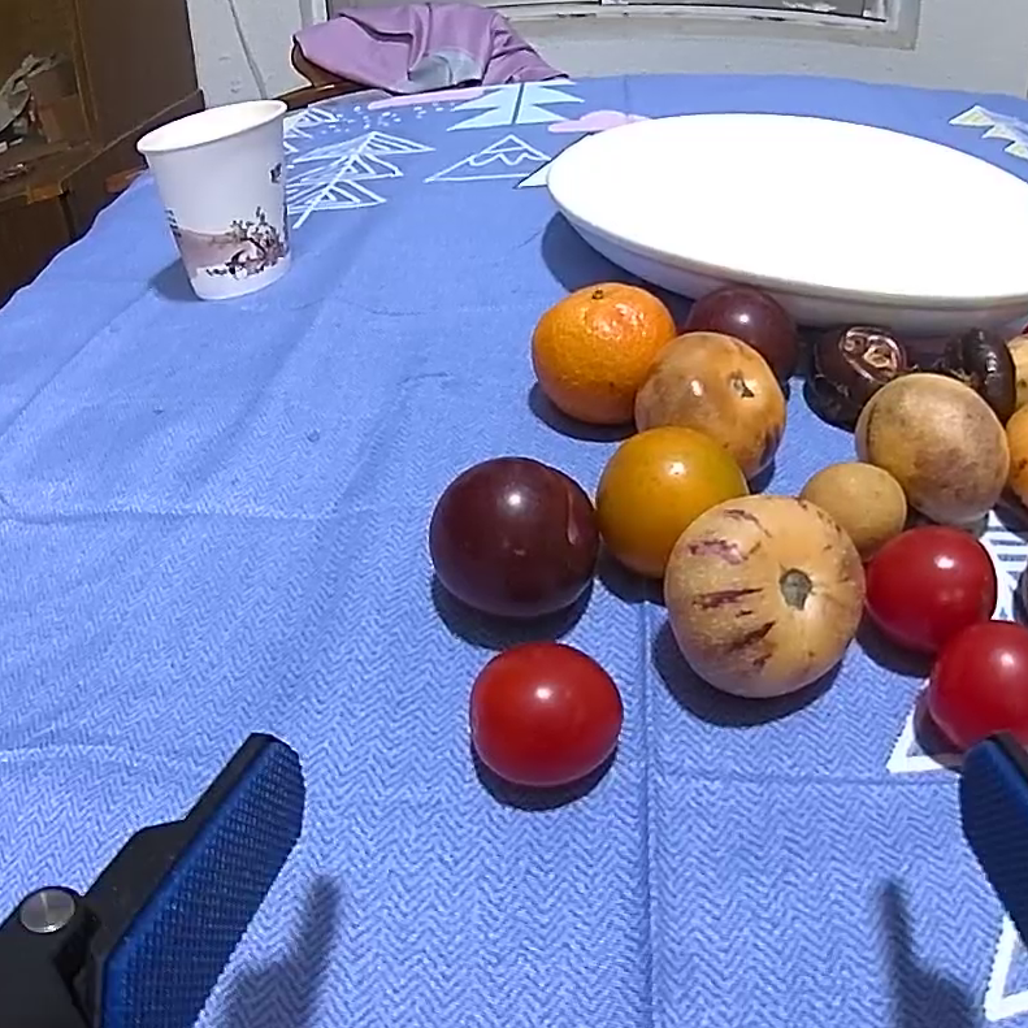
The width of the small red tomato at pixel (545,705) is 0.030 m.
The actual distance between the paper cup at pixel (220,159) and the orange at pixel (602,341) is close to 0.206 m.
Of the orange at pixel (602,341) and the small red tomato at pixel (545,705), the camera is closer to the small red tomato.
Relative to the camera, the white plate at pixel (905,235) sits at a depth of 0.376 m.
